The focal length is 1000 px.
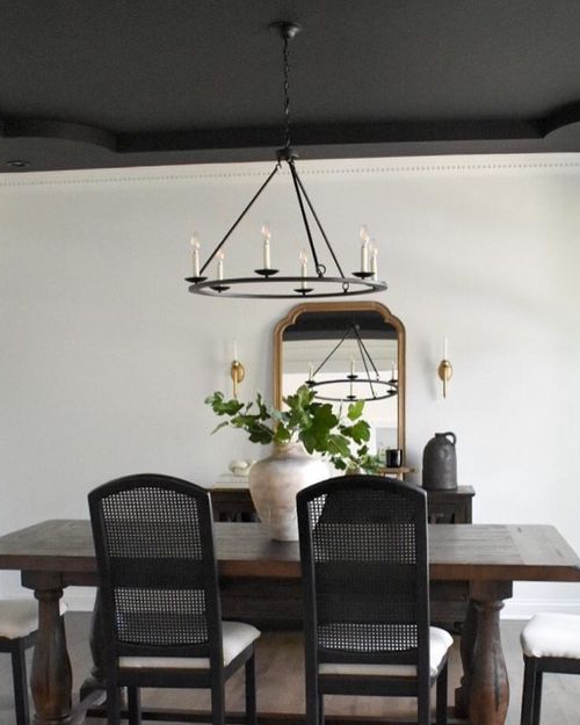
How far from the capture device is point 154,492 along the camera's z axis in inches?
123

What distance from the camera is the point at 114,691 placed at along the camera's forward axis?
3.20 meters

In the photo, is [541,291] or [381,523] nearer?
[381,523]

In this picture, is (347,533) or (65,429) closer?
(347,533)

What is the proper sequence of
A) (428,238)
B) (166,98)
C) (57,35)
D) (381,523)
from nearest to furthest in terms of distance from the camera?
(381,523) < (57,35) < (166,98) < (428,238)

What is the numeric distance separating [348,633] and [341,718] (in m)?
0.73

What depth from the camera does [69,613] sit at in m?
5.85

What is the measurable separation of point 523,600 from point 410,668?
2.75 metres

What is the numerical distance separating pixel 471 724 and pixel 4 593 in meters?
3.56

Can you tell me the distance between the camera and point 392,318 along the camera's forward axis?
571cm

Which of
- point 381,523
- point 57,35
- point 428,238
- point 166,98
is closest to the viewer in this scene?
point 381,523

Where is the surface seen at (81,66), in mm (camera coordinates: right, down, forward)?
(-888, -1259, 4337)

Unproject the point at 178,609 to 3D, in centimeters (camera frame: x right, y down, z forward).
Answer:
(-36, 80, 320)

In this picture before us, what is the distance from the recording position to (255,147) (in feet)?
17.7

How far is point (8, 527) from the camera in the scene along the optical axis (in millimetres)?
5970

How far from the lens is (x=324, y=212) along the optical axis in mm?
5791

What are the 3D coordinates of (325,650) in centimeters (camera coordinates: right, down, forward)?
(11, 91, 311)

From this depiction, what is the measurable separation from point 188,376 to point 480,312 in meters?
1.72

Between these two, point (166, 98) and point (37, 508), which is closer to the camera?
point (166, 98)

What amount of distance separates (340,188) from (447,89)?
1.20m

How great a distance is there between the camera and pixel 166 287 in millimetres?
5870

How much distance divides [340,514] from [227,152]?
2971 millimetres

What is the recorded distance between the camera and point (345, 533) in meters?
3.05
